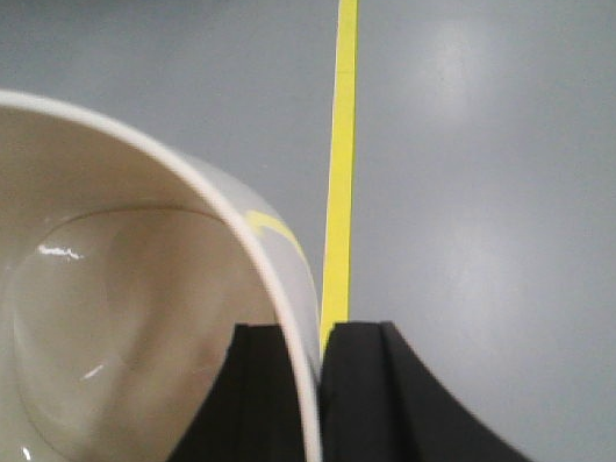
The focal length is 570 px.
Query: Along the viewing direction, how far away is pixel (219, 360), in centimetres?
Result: About 19.2 cm
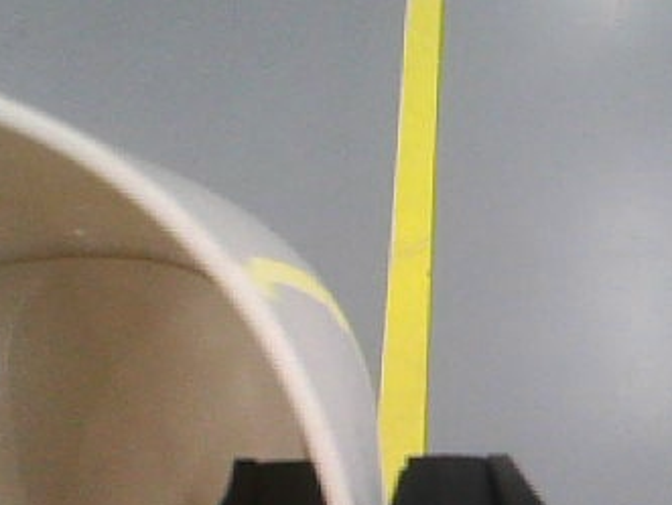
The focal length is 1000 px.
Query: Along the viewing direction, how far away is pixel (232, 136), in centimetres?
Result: About 148.3 cm
